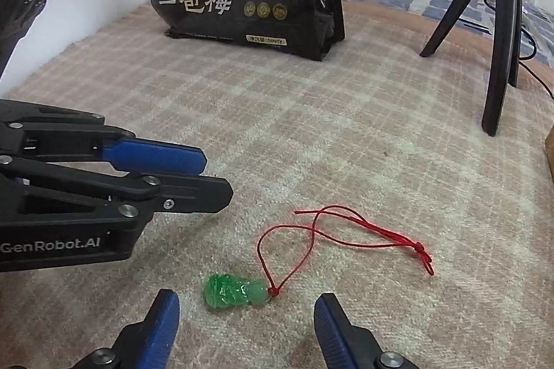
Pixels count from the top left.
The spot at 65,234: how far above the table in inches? 2.9 inches
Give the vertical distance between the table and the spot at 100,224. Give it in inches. 2.7 inches
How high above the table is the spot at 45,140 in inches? 2.8 inches
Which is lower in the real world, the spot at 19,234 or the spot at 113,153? the spot at 113,153
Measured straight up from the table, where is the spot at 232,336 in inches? 0.0 inches
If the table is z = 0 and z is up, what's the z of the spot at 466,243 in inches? 0.0 inches
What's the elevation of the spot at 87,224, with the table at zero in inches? 2.8 inches
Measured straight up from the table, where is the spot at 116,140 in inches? 1.9 inches
